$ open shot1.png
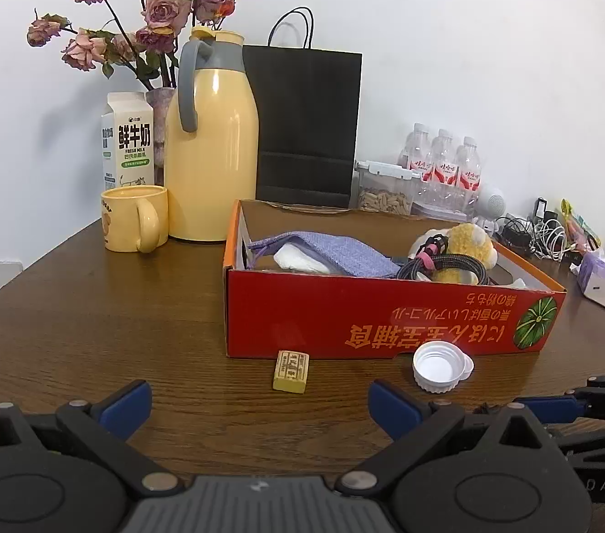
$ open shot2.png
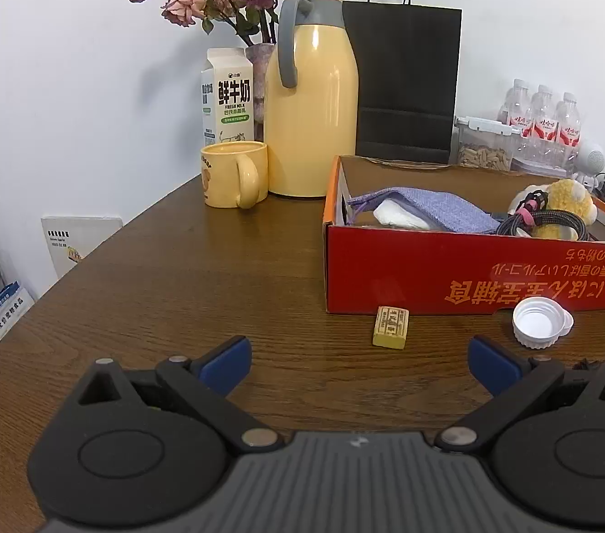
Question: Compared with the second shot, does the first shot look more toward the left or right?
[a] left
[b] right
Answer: b

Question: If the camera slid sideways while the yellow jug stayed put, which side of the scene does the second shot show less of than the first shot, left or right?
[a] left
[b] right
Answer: b

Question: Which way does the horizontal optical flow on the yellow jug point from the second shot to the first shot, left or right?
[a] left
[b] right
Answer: a

